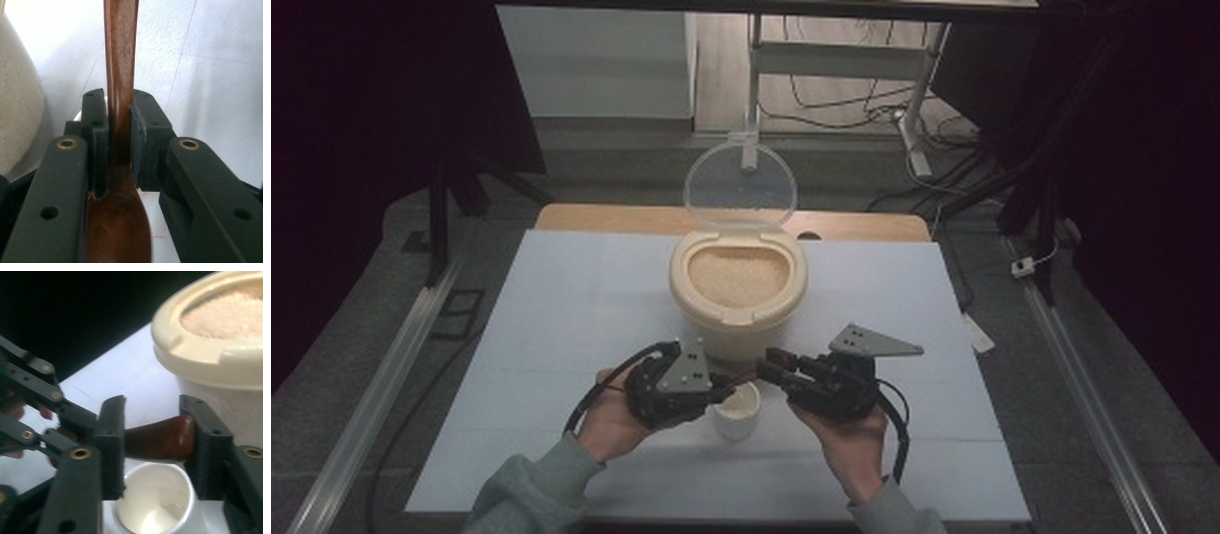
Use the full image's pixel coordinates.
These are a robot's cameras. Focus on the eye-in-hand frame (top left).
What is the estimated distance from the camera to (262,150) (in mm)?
220

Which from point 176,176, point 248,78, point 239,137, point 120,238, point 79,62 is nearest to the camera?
point 176,176

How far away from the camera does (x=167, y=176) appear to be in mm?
87

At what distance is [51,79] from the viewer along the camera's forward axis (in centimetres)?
26.8

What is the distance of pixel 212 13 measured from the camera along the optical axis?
29.8cm

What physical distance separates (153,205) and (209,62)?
0.161 m

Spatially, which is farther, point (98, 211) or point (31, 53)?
point (31, 53)

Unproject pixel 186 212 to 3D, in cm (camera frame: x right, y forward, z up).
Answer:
(1.7, 7.9, -2.6)

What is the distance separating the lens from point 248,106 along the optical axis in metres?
0.240

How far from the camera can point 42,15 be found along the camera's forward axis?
31.8 cm

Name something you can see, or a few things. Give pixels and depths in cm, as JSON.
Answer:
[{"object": "brown wooden spoon", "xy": [120, 82], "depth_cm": 9.7}]

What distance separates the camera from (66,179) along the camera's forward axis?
6.3 cm

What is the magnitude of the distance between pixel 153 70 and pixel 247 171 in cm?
13.3

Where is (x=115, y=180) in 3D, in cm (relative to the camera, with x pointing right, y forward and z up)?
(-0.7, 10.3, -2.1)

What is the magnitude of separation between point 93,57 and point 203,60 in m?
0.122

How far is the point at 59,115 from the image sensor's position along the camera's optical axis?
24.6 cm

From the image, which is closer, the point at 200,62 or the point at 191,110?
the point at 191,110

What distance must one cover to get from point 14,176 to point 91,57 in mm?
160
